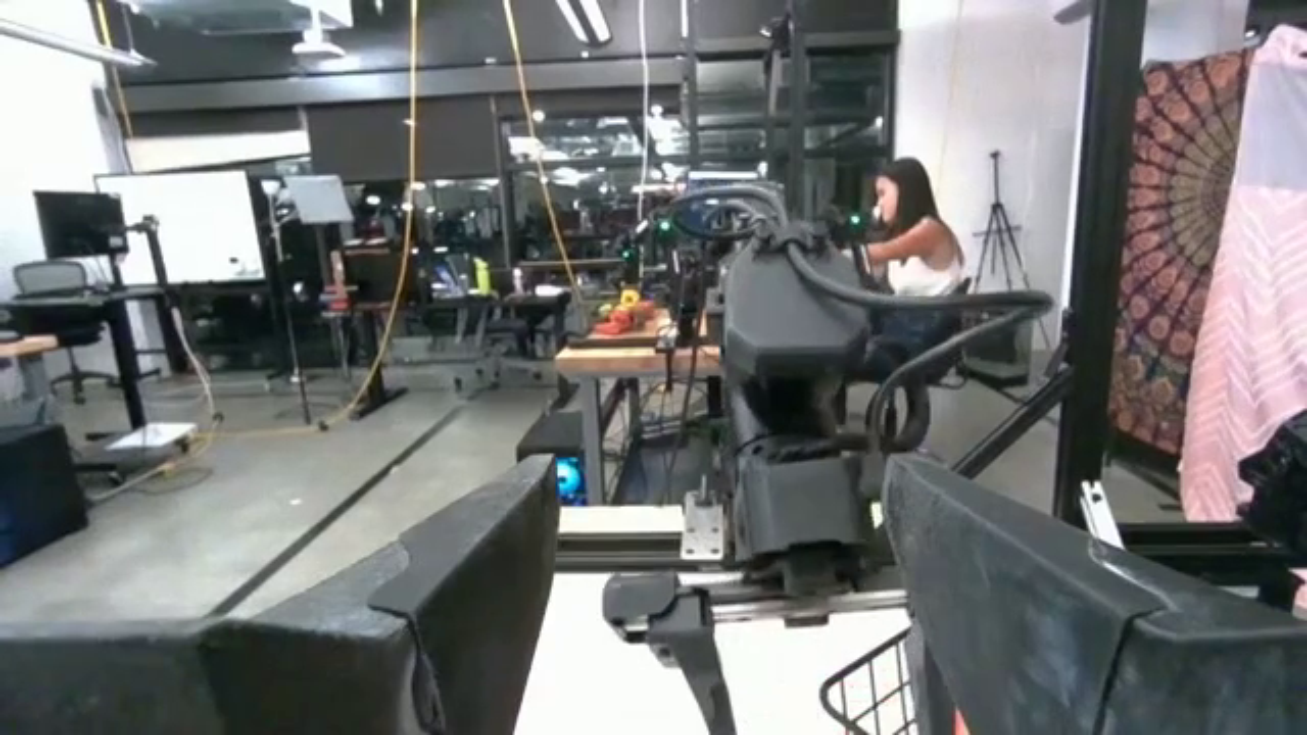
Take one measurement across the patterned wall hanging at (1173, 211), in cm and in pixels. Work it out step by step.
True size: about 166.6 cm
Opposite edges: (1139, 440), (1196, 59)
Size in pixels = sqrt((1196 - 1139)^2 + (440 - 59)^2) = 385 px
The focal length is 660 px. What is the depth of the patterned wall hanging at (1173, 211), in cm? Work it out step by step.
Depth = focal length * true size / size in pixels = 660 * 166.6 / 385 = 285.6 cm
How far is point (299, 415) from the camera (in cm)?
460.4
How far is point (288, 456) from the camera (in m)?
3.849
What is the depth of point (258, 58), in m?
4.626
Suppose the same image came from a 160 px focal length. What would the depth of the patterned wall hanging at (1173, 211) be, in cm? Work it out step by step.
Depth = focal length * true size / size in pixels = 160 * 166.6 / 385 = 69.2 cm
